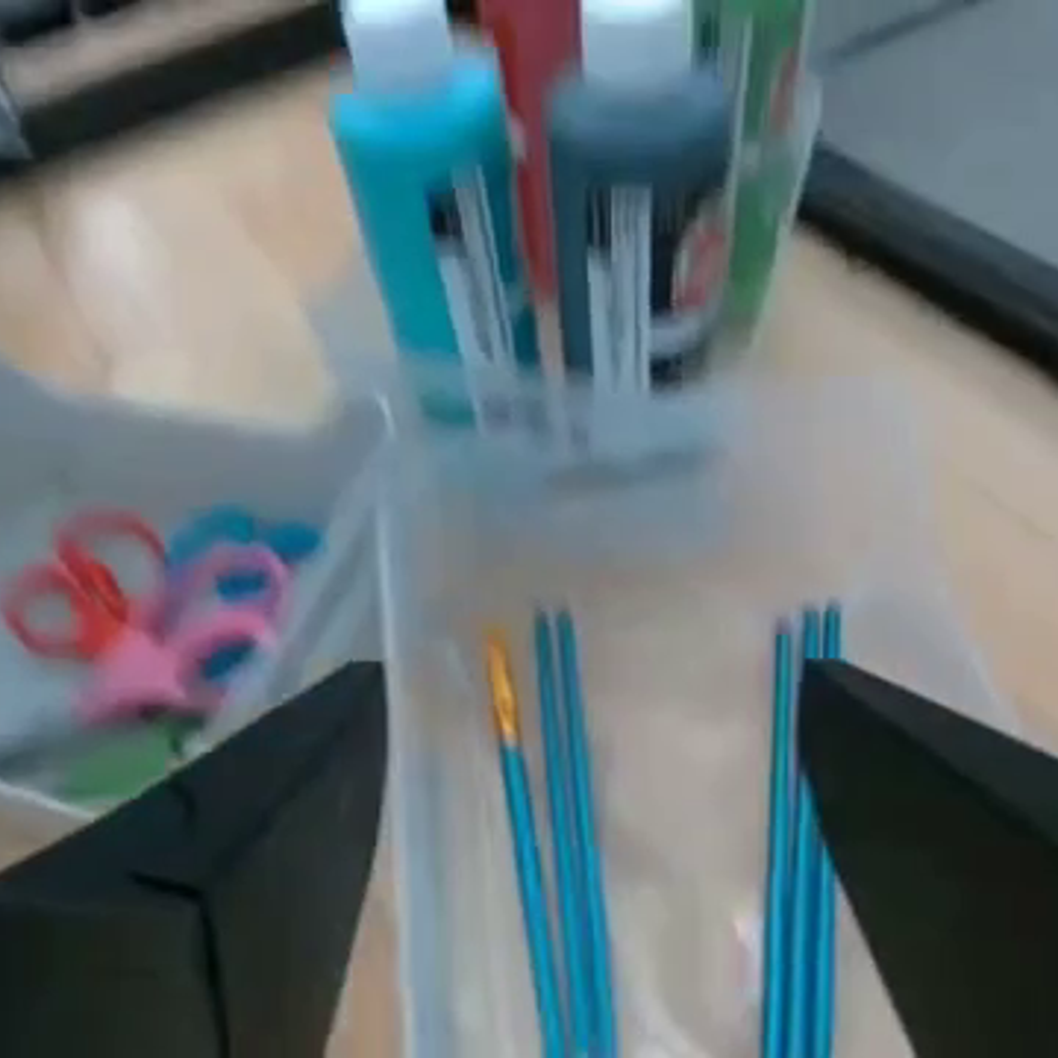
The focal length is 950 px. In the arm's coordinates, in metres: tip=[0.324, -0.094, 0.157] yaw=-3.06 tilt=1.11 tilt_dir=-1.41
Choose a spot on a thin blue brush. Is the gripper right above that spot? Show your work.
Thin blue brush: at (601, 1009)
Where the gripper would land: below the picture
Error right in the picture: about -0.009 m
Error up in the picture: about 0.010 m
Picture right, in the arm's axes = (cos(yaw), sin(yaw)) = (cos(-3.06), sin(-3.06)) = (-0.997, -0.082)
Picture up, in the arm's axes = (-sin(yaw), cos(yaw)) = (0.082, -0.997)
Move = error right * picture right + error up * picture up = -0.009 * (-0.997, -0.082) + 0.010 * (0.082, -0.997) = (0.010, -0.009) m
Goal = tip + move = (0.324, -0.094) + (0.010, -0.009) = (0.334, -0.103) m
Distance to move = sqrt(0.010^2 + (-0.009)^2) = 0.013 m
Lined up (within 0.02 m)? 0.013 < 0.02, so yes
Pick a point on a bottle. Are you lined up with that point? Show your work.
Bottle: at (642, 142)
Where the gripper would land: below the picture
Error right in the picture: about 0.021 m
Error up in the picture: about 0.168 m
Picture right, in the arm's axes = (cos(yaw), sin(yaw)) = (cos(-3.06), sin(-3.06)) = (-0.997, -0.082)
Picture up, in the arm's axes = (-sin(yaw), cos(yaw)) = (0.082, -0.997)
Move = error right * picture right + error up * picture up = 0.021 * (-0.997, -0.082) + 0.168 * (0.082, -0.997) = (-0.007, -0.169) m
Goal = tip + move = (0.324, -0.094) + (-0.007, -0.169) = (0.317, -0.263) m
Distance to move = sqrt((-0.007)^2 + (-0.169)^2) = 0.169 m
Lined up (within 0.02 m)? 0.169 >= 0.02, so no
